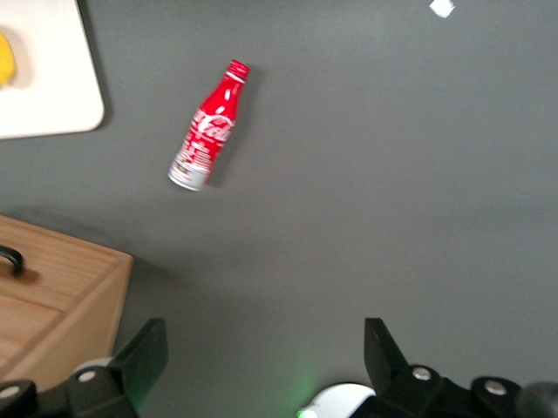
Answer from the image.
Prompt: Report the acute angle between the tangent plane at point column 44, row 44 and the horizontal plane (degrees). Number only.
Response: 2

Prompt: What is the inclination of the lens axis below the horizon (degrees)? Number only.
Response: 72

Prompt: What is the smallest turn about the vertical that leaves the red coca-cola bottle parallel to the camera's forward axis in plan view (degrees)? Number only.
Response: 31

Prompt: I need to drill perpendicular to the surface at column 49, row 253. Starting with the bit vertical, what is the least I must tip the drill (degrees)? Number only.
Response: 89

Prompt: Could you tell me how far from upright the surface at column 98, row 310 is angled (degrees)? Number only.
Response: 1

